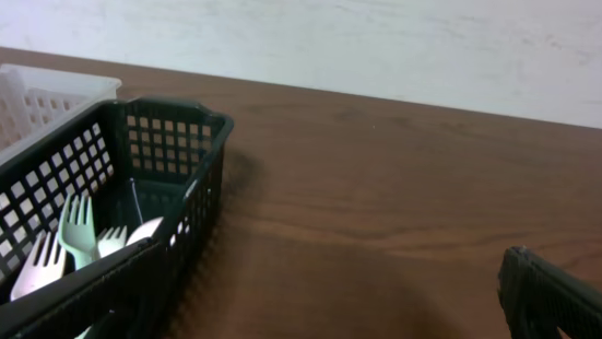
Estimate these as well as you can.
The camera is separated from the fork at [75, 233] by 26.5 cm.
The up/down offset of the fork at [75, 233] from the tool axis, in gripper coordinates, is 10.2 cm down.
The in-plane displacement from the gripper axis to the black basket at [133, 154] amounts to 19.4 cm to the left and 8.4 cm down.
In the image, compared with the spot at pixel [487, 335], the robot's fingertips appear higher.
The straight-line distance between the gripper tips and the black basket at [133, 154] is 31.6 cm.
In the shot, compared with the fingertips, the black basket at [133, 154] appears higher.
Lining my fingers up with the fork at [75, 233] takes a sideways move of 19.3 cm to the left.
